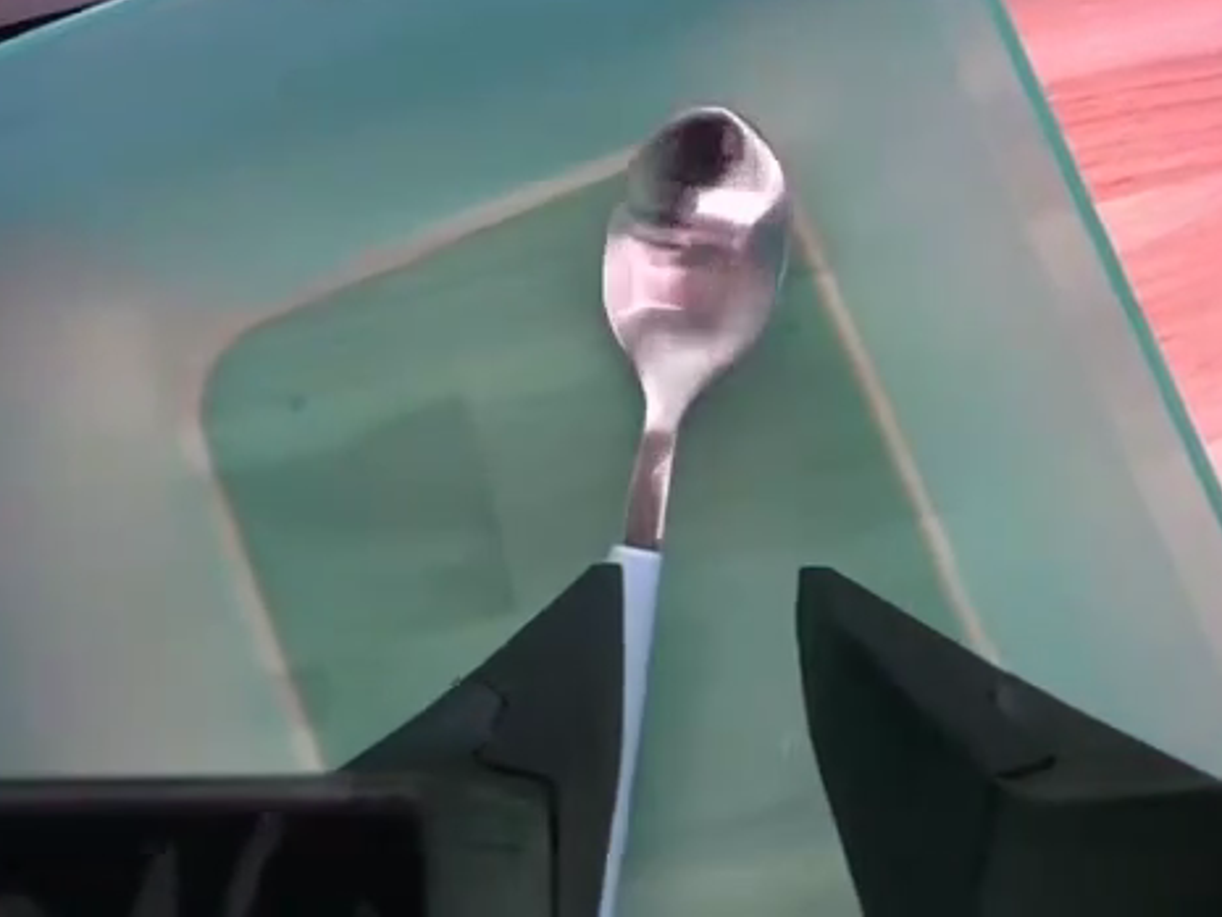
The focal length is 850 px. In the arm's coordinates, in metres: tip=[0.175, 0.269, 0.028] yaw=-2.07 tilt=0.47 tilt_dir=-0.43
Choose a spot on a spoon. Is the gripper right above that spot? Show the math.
Spoon: at (695, 237)
Spot straight below the gripper: (703, 590)
Gap right in the picture ≈ -0.002 m
Gap up in the picture ≈ 0.054 m
Picture right, in the arm's axes = (cos(yaw), sin(yaw)) = (cos(-2.07), sin(-2.07)) = (-0.479, -0.878)
Picture up, in the arm's axes = (-sin(yaw), cos(yaw)) = (0.878, -0.479)
Move = gap right * picture right + gap up * picture up = -0.002 * (-0.479, -0.878) + 0.054 * (0.878, -0.479) = (0.048, -0.024) m
New position = tip + move = (0.175, 0.269) + (0.048, -0.024) = (0.223, 0.245) m
Distance to move = sqrt(0.048^2 + (-0.024)^2) = 0.054 m
Lined up (within 0.02 m)? 0.054 >= 0.02, so no
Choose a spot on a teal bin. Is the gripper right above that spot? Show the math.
Teal bin: at (216, 400)
Spot straight below the gripper: (703, 590)
Gap right in the picture ≈ -0.084 m
Gap up in the picture ≈ 0.033 m
Picture right, in the arm's axes = (cos(yaw), sin(yaw)) = (cos(-2.07), sin(-2.07)) = (-0.479, -0.878)
Picture up, in the arm's axes = (-sin(yaw), cos(yaw)) = (0.878, -0.479)
Move = gap right * picture right + gap up * picture up = -0.084 * (-0.479, -0.878) + 0.033 * (0.878, -0.479) = (0.069, 0.058) m
New position = tip + move = (0.175, 0.269) + (0.069, 0.058) = (0.244, 0.327) m
Distance to move = sqrt(0.069^2 + 0.058^2) = 0.090 m
Lined up (within 0.02 m)? 0.090 >= 0.02, so no
